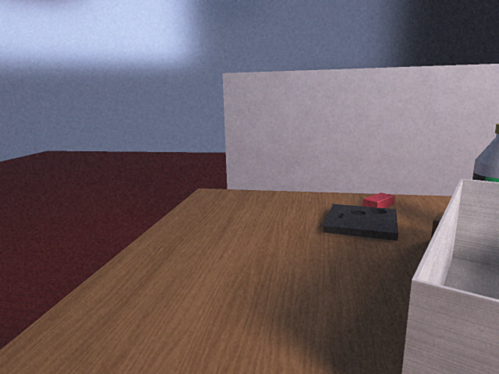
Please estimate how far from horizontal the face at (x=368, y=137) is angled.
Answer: Approx. 90 degrees.
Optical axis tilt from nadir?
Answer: Approx. 75 degrees.
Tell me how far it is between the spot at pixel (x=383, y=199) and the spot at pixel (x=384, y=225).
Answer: Approx. 129 mm.
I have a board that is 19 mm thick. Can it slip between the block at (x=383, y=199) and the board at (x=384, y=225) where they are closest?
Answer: No.
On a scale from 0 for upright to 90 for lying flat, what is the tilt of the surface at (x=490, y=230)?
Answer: Approx. 0 degrees.
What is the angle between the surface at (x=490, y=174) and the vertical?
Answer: Approx. 0 degrees.
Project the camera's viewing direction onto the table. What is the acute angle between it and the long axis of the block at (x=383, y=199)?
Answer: Approx. 51 degrees.
